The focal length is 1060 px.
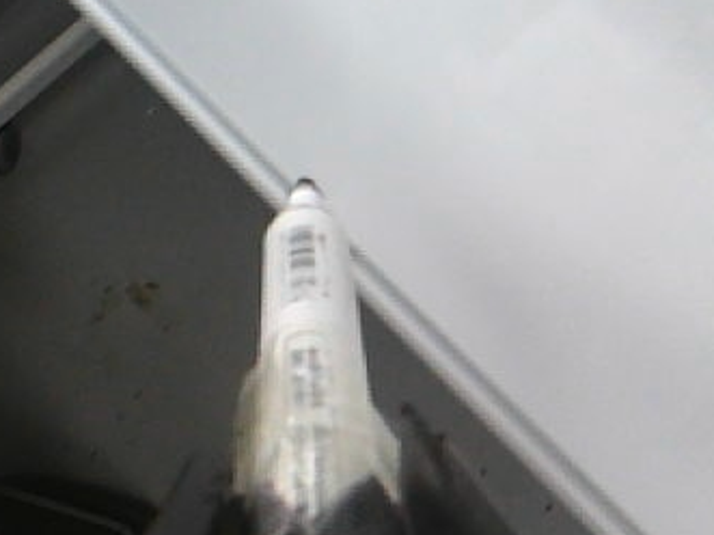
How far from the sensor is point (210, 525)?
3.75 inches

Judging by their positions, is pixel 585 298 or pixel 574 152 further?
pixel 585 298

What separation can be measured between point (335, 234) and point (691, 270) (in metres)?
0.18

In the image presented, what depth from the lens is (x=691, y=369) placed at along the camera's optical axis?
32.9 centimetres

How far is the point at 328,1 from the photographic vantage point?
36.6 cm

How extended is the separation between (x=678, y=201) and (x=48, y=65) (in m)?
1.02

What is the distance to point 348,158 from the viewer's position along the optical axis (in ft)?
1.30

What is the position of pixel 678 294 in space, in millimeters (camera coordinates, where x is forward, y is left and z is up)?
(320, -95, -8)

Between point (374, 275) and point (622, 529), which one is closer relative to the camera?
point (622, 529)

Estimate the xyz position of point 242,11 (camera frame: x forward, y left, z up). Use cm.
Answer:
(40.2, 4.4, 9.8)

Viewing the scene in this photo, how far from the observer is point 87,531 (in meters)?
0.95

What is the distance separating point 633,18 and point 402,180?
0.377ft

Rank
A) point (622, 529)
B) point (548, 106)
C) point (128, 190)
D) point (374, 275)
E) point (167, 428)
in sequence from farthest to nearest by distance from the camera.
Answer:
point (128, 190), point (167, 428), point (374, 275), point (622, 529), point (548, 106)

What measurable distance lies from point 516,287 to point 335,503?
27.4 cm

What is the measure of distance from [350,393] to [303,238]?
0.116 ft

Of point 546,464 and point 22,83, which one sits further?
point 22,83

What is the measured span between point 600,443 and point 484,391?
0.05 m

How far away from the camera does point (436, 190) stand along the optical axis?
1.218 ft

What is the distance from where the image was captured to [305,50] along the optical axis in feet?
1.27

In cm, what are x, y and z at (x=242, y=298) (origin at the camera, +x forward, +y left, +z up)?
(115.4, 12.5, -3.4)

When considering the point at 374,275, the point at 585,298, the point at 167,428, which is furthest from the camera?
the point at 167,428

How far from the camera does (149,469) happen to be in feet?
3.64

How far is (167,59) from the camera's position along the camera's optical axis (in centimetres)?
45.2
